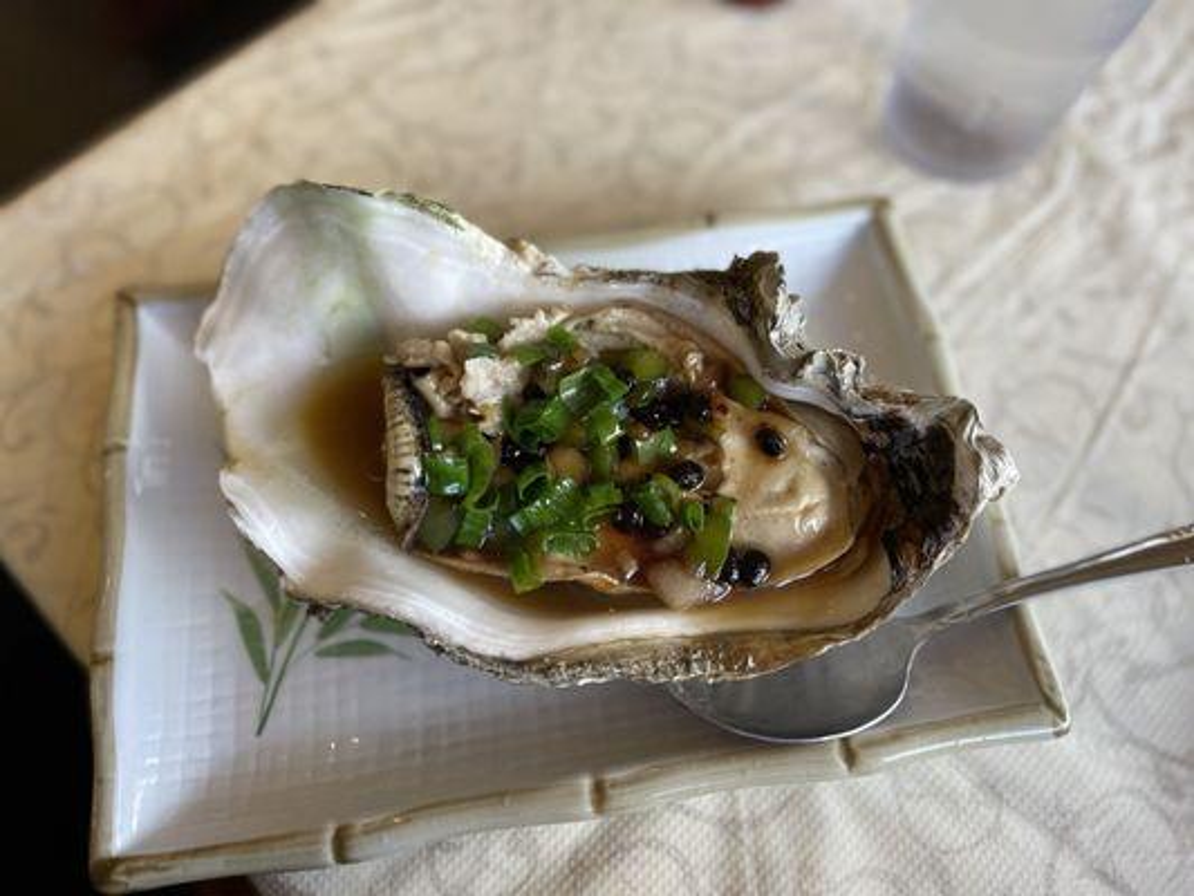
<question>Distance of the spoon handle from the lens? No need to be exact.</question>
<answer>0.35 m.</answer>
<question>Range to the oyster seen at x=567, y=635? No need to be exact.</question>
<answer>0.34 m.</answer>
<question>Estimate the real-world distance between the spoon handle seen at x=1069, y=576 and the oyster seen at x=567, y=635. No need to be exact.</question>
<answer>0.12 m.</answer>
